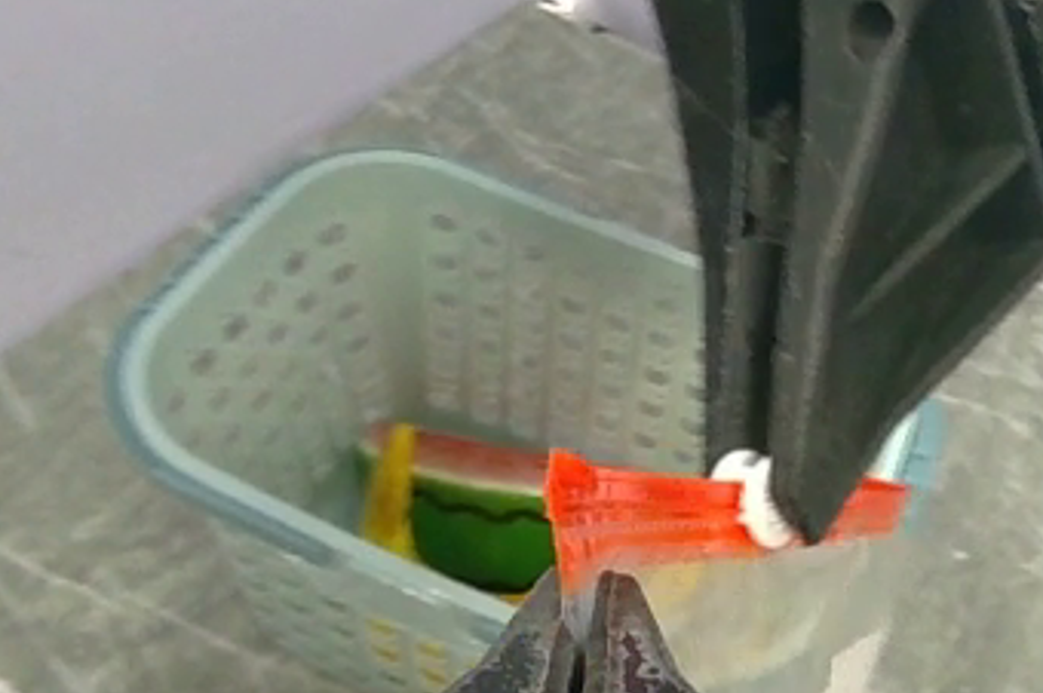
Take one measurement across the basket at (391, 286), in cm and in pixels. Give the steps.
Physical size ≈ 20.7 cm
Opposite edges: (225, 551), (603, 223)
Size in the image = √((603 - 225)² + (551 - 223)²) = 500 px
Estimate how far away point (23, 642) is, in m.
0.558
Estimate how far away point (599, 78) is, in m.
0.865
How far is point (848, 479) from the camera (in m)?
0.200
